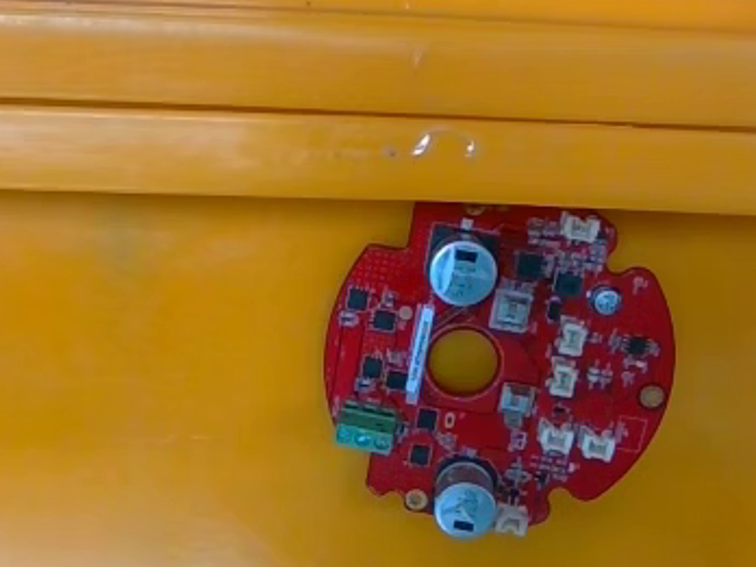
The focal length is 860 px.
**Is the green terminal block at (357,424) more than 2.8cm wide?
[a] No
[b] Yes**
a

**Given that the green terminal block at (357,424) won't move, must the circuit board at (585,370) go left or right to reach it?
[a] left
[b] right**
a

